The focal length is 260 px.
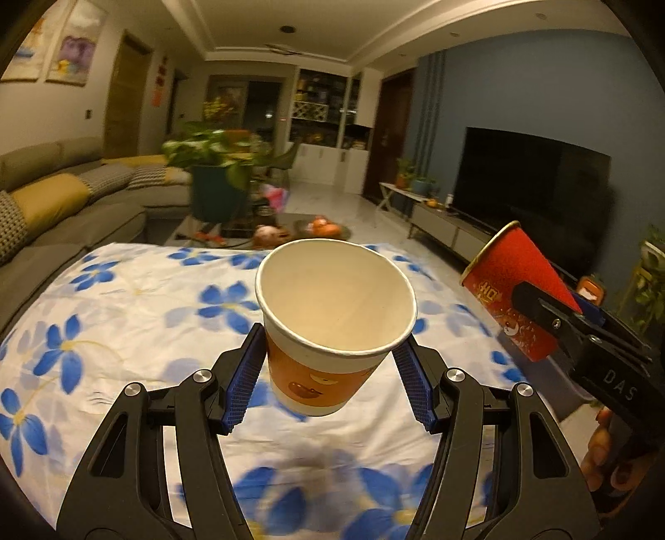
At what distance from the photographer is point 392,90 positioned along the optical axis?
3.370 m

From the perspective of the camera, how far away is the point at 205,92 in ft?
11.487

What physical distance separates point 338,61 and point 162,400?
536.7 centimetres

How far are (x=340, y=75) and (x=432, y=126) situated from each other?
2.690m

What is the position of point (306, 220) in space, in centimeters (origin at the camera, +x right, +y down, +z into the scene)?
(-9.7, -18.9, 104.9)

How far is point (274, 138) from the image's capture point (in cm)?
438.8

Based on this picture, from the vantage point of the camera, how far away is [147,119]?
7.900ft

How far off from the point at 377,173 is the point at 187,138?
153.05 inches

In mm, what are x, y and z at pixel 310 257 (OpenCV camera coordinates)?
(-10, -4, 122)

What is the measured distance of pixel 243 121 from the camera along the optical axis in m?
4.108

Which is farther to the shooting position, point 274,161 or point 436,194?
point 274,161

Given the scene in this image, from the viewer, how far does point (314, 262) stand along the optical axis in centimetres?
12.4

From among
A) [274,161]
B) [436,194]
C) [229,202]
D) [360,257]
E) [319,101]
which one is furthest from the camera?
[319,101]

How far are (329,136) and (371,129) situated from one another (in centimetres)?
87.8

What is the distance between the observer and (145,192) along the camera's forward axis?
138.4 cm

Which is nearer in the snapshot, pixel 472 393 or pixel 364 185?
pixel 472 393

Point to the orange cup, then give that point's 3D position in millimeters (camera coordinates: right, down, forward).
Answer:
(328, 357), at (0, 31, 82)

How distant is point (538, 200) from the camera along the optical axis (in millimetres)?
1272
